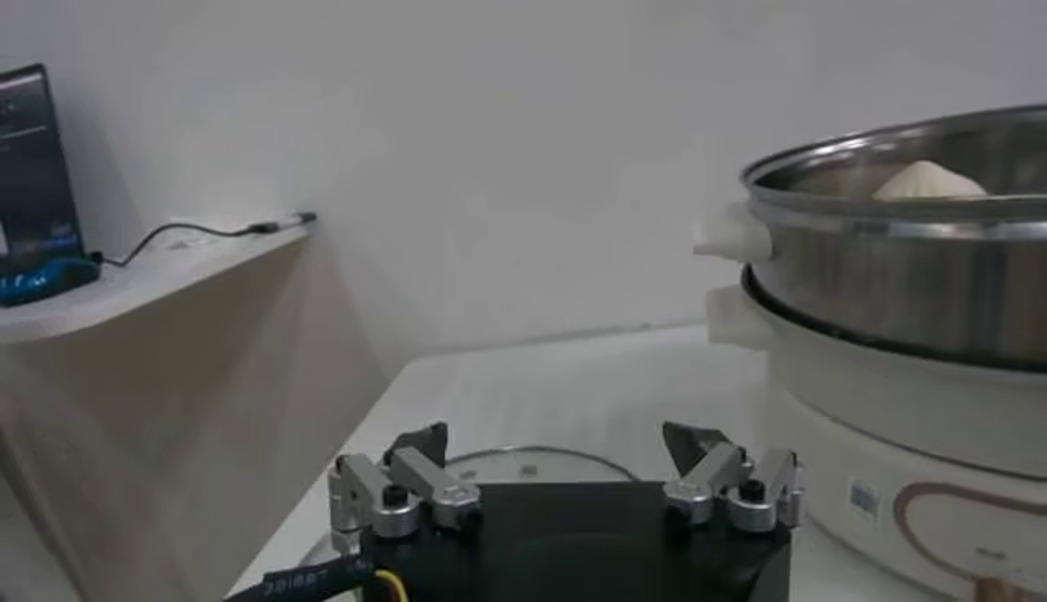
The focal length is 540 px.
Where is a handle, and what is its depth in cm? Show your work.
Location: (732, 234)
Endpoints: (694, 233), (769, 233)
Size in pixels = 769 - 694 = 75 px
Physical size ≈ 4.5 cm
Depth = focal length × physical size / size in pixels = 540 × 4.5 / 75 = 32.4 cm
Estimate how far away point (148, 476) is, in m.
0.903
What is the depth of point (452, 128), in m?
0.646
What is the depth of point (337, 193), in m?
0.694
